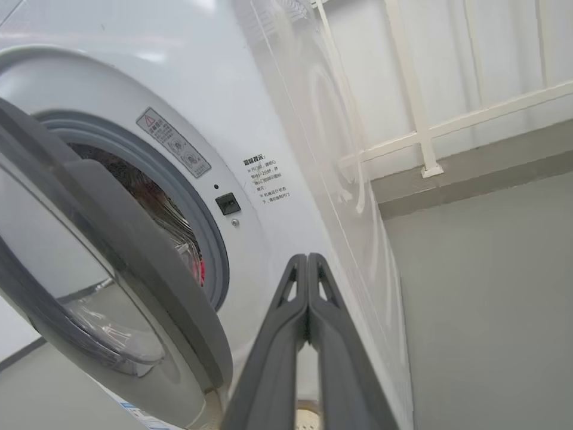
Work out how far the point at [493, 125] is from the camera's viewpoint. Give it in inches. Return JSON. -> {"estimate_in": 45.4}
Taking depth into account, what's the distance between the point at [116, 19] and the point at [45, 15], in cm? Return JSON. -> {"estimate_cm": 7.7}
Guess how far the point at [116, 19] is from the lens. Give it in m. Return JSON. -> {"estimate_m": 0.262}
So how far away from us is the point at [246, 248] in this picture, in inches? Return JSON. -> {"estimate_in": 14.3}
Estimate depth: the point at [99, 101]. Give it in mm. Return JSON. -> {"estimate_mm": 321}
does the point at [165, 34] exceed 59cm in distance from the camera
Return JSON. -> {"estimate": false}
